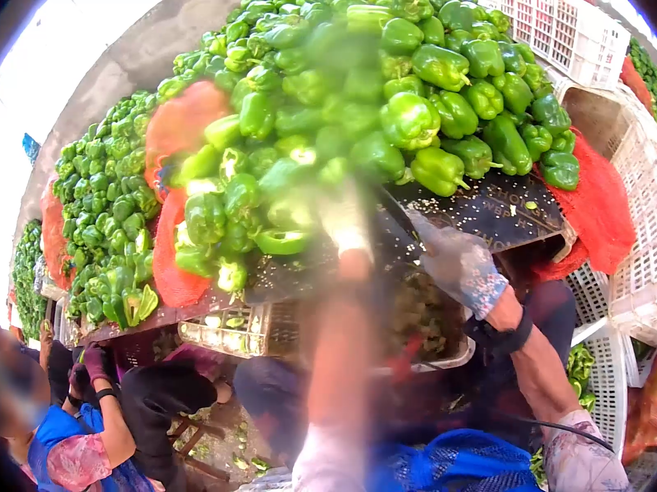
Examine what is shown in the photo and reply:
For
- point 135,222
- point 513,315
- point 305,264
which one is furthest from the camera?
point 135,222

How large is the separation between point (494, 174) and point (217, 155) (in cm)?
63.7

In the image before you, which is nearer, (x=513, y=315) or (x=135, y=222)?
(x=513, y=315)

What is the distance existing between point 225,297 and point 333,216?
297 mm

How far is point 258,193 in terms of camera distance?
45.7 cm

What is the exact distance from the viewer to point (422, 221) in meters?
0.44

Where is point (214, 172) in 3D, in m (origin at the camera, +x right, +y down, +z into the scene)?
(-0.281, -0.182, 0.558)

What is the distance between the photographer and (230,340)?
1.607 ft

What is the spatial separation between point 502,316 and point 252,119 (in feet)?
1.95

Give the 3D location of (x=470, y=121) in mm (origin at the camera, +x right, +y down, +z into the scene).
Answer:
(273, -246, 393)

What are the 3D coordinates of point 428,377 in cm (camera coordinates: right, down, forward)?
(26.6, 35.0, 57.0)

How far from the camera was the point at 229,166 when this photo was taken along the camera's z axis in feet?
1.72

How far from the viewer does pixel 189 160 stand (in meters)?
0.54

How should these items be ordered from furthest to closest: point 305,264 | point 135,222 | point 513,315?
1. point 135,222
2. point 305,264
3. point 513,315

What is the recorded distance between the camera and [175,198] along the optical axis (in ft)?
1.89

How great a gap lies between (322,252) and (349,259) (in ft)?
0.34

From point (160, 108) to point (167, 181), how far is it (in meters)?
0.24

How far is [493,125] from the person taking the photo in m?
0.41

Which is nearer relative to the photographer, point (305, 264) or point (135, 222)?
point (305, 264)

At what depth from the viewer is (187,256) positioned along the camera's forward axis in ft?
1.63

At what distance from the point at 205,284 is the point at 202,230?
16.1 centimetres

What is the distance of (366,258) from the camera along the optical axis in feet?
1.17
